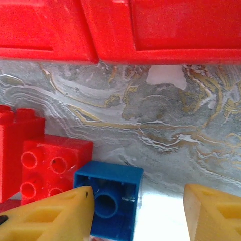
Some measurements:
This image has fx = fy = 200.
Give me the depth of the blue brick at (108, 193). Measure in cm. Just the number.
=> 9.4
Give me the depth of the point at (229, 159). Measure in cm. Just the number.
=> 10.0
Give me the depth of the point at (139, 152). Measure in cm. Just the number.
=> 11.2
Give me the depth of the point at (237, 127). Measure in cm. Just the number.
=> 9.8
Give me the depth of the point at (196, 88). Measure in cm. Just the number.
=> 10.0
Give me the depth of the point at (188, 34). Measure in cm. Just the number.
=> 6.1
